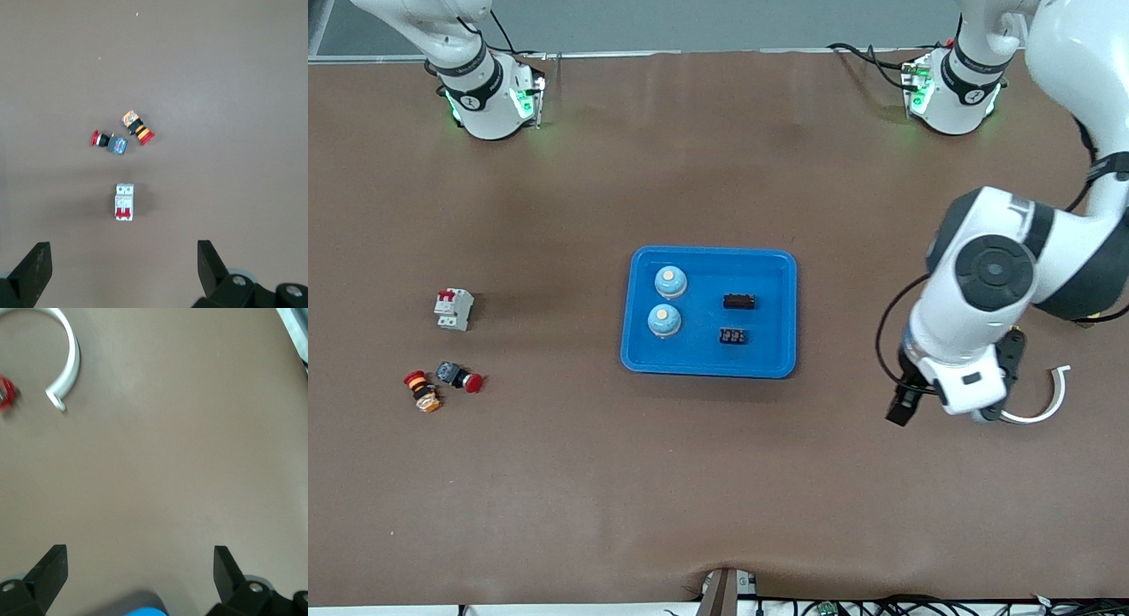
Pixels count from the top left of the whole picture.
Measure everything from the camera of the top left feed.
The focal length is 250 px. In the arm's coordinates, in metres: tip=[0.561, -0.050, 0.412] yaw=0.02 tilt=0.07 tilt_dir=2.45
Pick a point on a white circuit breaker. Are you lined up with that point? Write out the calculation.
White circuit breaker: pixel (124, 202)
Spot straight below the gripper: (144, 168)
Error right in the picture ≈ -0.040 m
Error up in the picture ≈ -0.064 m
Picture right, in the arm's axes = (cos(yaw), sin(yaw)) = (cos(0.02), sin(0.02)) = (1.000, 0.020)
Picture up, in the arm's axes = (-sin(yaw), cos(yaw)) = (-0.020, 1.000)
Move = error right × picture right + error up × picture up = -0.040 × (1.000, 0.020) + (-0.064) × (-0.020, 1.000) = (-0.039, -0.065) m
Goal = tip + move = (0.561, -0.050) + (-0.039, -0.065) = (0.522, -0.115) m
Distance to move = √((-0.039)² + (-0.065)²) = 0.076 m
Lined up (within 0.02 m)? 0.076 ≥ 0.02, so no
